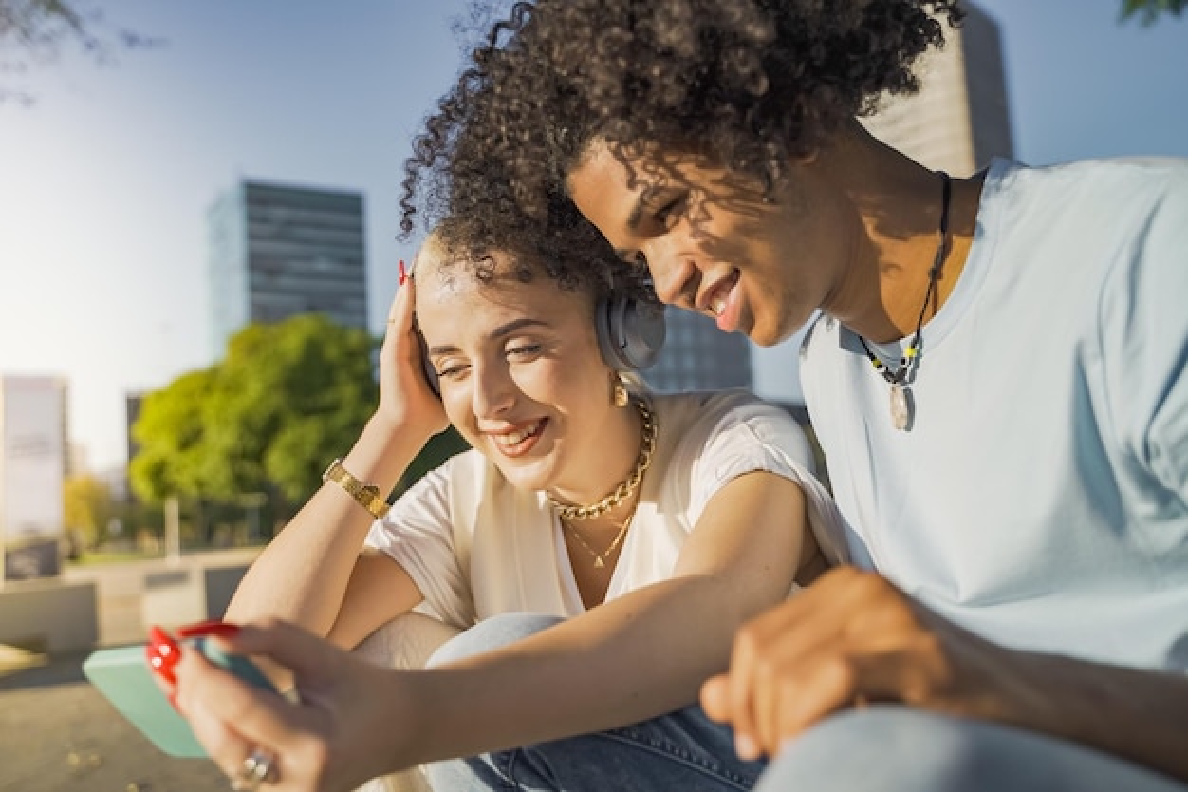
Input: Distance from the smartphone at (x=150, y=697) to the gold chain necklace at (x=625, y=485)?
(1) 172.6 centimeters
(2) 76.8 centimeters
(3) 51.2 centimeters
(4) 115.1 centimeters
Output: 3
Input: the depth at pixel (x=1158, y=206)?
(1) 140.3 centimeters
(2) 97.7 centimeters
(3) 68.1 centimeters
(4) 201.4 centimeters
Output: 2
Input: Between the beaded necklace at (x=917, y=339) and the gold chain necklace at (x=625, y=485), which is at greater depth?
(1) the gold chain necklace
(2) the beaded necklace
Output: 1
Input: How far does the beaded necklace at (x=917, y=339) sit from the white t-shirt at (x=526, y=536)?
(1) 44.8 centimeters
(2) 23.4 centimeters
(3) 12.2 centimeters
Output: 1
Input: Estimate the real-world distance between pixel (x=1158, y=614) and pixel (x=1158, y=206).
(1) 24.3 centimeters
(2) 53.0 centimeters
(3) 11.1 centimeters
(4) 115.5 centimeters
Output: 1
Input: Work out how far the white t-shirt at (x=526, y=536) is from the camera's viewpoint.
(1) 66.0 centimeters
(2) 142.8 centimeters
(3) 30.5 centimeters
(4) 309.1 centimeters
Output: 2
